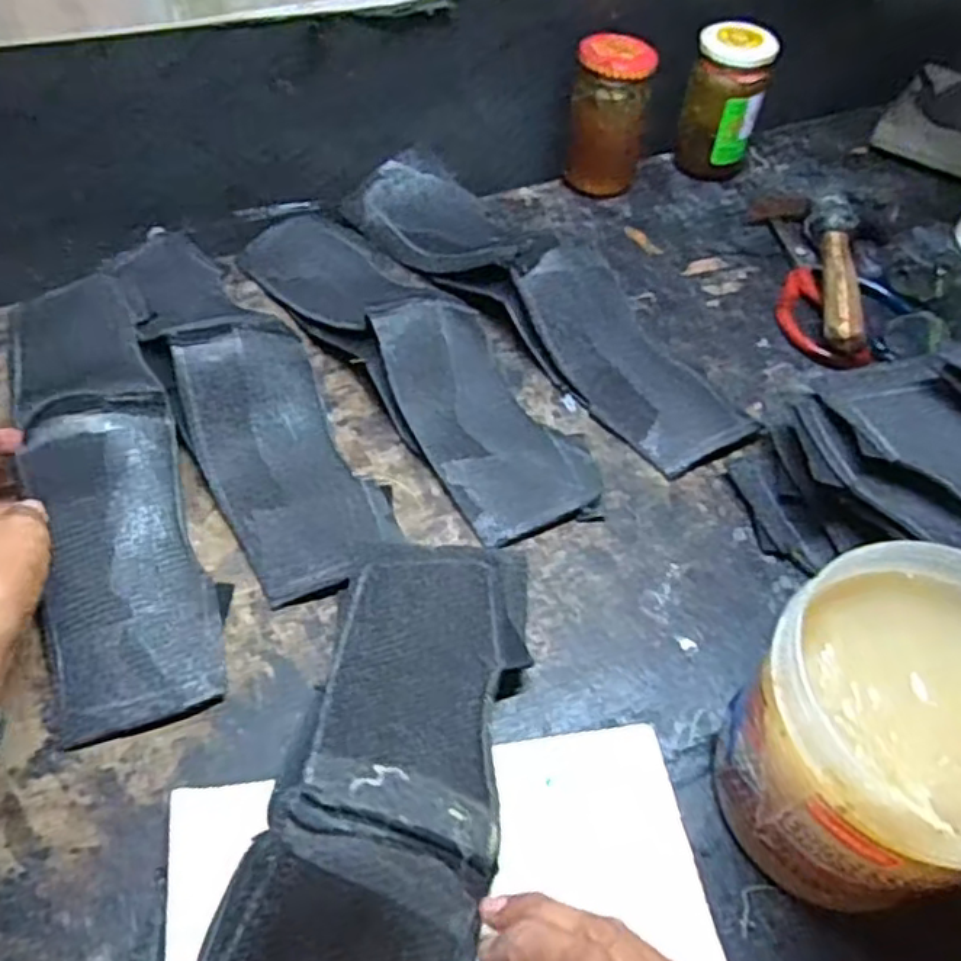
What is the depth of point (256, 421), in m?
0.499
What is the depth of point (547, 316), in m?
0.568
